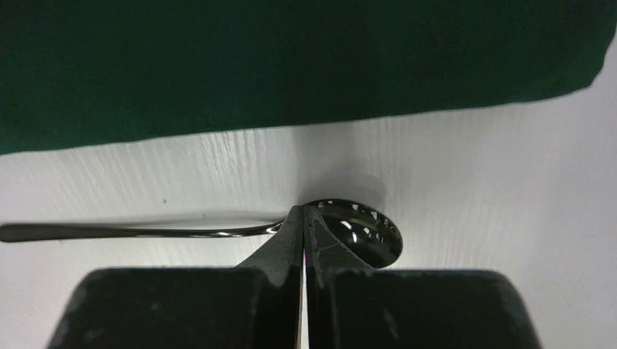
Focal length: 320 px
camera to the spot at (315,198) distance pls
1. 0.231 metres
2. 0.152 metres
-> 2
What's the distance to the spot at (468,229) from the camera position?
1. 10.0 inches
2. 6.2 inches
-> 2
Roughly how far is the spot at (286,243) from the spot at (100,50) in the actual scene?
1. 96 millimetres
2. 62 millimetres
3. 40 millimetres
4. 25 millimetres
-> 1
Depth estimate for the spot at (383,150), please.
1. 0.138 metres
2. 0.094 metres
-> 1
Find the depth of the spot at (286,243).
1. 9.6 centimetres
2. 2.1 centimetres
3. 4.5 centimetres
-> 1
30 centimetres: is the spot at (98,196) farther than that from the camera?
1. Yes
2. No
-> 2
